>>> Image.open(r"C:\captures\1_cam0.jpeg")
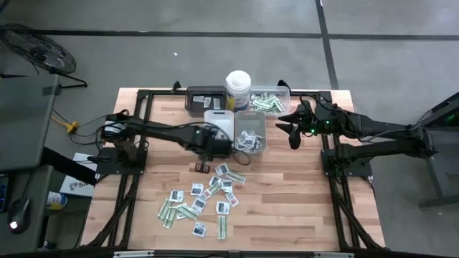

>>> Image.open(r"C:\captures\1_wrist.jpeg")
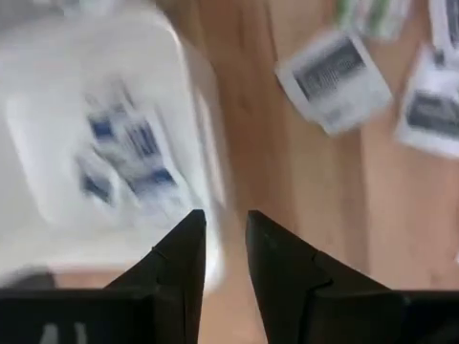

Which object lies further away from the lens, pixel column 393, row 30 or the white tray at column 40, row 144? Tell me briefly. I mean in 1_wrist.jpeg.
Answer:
That's the white tray at column 40, row 144.
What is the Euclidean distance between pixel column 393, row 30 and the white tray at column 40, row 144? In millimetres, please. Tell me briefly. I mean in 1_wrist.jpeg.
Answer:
Looks like 257 mm.
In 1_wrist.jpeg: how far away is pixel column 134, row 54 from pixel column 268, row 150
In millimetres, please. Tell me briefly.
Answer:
Close to 109 mm.
